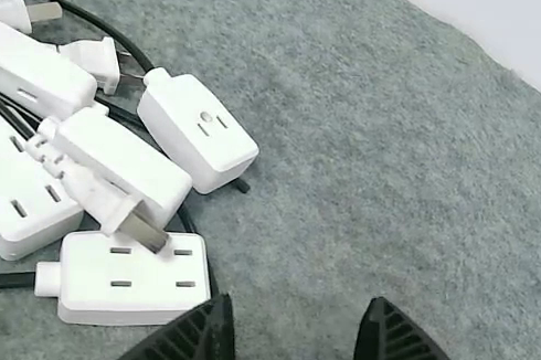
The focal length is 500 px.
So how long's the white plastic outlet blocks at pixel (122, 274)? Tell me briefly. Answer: I'd put the white plastic outlet blocks at pixel (122, 274) at 5.5 cm.
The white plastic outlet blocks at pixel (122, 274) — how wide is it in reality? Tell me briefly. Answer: Roughly 3.0 cm.
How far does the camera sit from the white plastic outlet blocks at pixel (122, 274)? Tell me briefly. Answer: Estimated at 16.2 cm.
